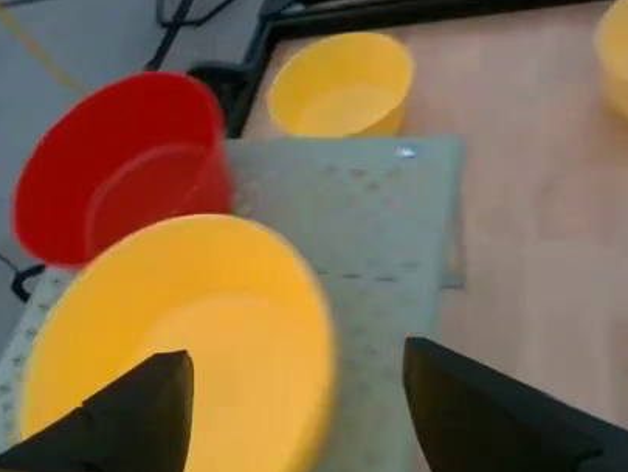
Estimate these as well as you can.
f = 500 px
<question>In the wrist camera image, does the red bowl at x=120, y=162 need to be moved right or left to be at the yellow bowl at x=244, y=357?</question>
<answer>right</answer>
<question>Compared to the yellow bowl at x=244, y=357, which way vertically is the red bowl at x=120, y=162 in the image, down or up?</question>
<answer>up</answer>
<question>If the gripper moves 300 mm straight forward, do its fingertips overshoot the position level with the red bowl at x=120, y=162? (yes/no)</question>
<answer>Yes.</answer>
